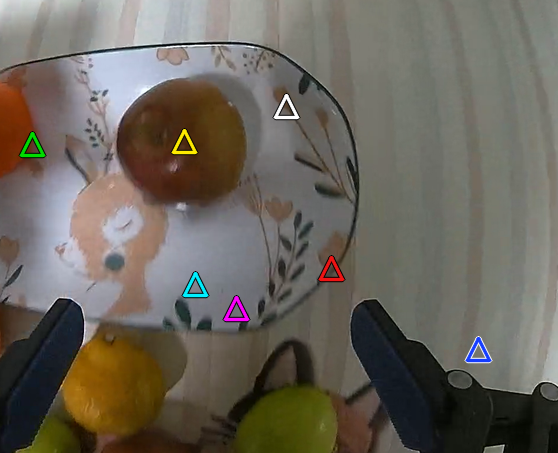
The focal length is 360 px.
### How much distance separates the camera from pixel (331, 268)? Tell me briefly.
Looks like 18.2 cm.

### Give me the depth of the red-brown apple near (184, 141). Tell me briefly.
About 14.9 cm from the camera.

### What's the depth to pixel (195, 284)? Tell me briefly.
Its depth is about 19.5 cm.

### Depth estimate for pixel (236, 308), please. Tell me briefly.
Maybe 18.6 cm.

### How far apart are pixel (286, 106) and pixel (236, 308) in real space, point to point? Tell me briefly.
It's about 11.4 cm.

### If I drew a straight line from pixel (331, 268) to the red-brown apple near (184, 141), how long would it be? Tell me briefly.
Roughly 9.4 cm in a straight line.

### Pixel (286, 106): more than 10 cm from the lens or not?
yes

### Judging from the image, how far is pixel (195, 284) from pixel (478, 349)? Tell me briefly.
19.7 cm

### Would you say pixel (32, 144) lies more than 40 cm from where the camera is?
no

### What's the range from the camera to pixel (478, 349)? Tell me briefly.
It's about 21.7 cm away.

